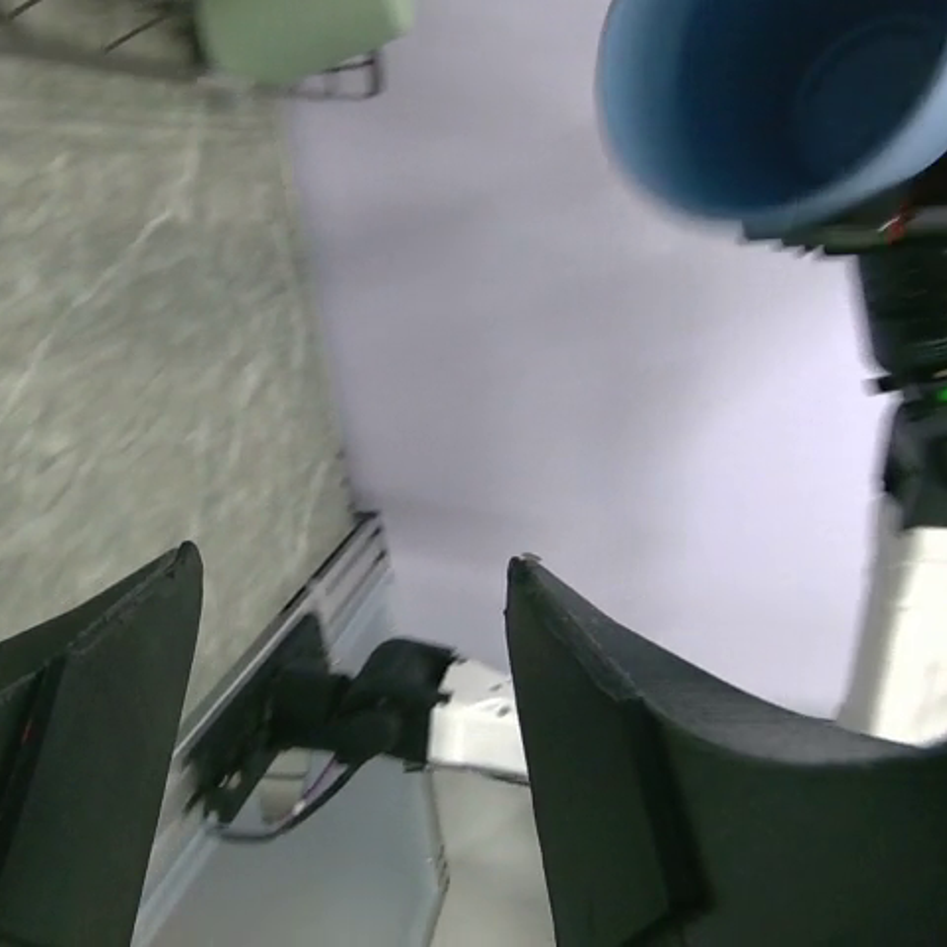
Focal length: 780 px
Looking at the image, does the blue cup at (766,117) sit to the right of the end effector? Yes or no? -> yes
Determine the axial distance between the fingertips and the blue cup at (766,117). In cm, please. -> 18.1 centimeters
